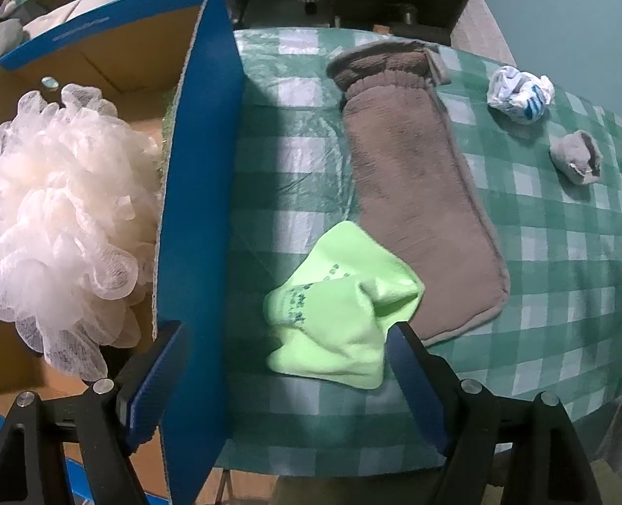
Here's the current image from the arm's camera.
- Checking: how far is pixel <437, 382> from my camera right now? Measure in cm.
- About 7.6 cm
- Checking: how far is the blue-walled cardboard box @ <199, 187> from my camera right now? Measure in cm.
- About 14.7 cm
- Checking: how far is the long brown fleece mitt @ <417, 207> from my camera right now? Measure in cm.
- About 17.8 cm
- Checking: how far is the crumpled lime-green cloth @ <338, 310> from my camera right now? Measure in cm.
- About 15.4 cm
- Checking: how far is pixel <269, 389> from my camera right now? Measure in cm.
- About 20.1 cm
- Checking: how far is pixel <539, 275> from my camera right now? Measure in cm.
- About 21.3 cm
